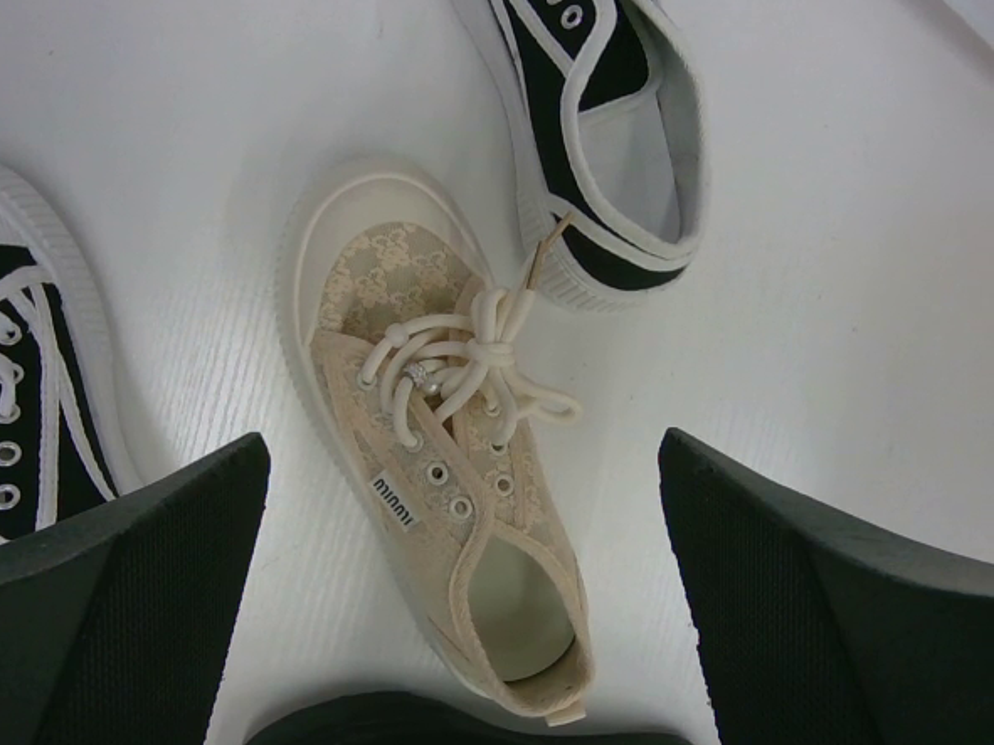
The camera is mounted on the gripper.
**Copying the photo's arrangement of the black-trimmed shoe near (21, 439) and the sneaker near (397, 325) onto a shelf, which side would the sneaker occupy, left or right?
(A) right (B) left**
(A)

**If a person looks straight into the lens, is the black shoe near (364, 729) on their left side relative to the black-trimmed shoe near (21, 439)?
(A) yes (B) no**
(A)

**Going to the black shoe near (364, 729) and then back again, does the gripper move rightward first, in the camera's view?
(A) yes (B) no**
(B)

